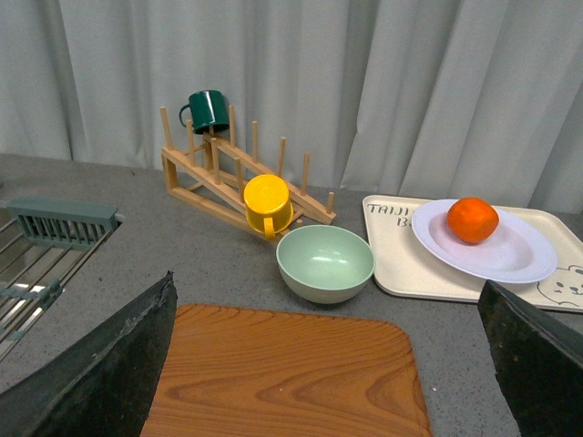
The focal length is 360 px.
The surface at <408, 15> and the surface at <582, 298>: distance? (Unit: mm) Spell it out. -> Five hundred thirteen millimetres
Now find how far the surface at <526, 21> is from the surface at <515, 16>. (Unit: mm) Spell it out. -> Twenty millimetres
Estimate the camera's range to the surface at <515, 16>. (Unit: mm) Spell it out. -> Five hundred seventy-eight millimetres
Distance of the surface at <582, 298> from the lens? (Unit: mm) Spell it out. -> Five hundred thirty-eight millimetres
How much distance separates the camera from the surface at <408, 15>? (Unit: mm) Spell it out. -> Five hundred eighty-one millimetres
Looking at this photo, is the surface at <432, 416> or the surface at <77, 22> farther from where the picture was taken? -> The surface at <77, 22>
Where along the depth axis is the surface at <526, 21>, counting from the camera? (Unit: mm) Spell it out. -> Five hundred seventy-eight millimetres
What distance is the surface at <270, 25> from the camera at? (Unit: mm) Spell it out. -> Six hundred thirty millimetres
